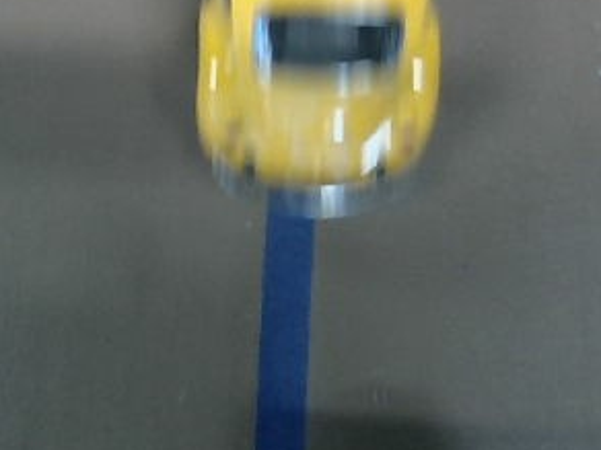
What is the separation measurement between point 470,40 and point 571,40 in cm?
2.3

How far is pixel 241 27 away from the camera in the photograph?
18.1 centimetres

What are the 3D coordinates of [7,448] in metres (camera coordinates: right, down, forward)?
(-0.064, 0.049, 0.205)

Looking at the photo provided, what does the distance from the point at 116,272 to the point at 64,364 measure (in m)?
0.02

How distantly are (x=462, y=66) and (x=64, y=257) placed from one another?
0.10 m

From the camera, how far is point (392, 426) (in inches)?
8.34

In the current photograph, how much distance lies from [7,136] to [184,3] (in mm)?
50

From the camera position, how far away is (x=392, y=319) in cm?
21.4

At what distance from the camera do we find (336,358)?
0.21 m

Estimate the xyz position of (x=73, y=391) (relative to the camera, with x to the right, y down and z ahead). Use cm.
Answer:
(-5.0, 3.6, 20.7)

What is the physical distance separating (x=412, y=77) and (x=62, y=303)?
0.294 ft

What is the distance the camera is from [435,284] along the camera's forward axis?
21.5 centimetres

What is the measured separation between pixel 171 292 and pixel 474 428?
72 millimetres

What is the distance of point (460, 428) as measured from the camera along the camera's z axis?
0.21 m

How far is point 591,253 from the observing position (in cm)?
21.9

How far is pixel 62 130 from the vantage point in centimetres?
21.0

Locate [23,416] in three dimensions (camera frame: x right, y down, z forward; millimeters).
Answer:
(-60, 42, 205)

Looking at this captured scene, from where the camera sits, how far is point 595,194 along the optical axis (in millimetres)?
220
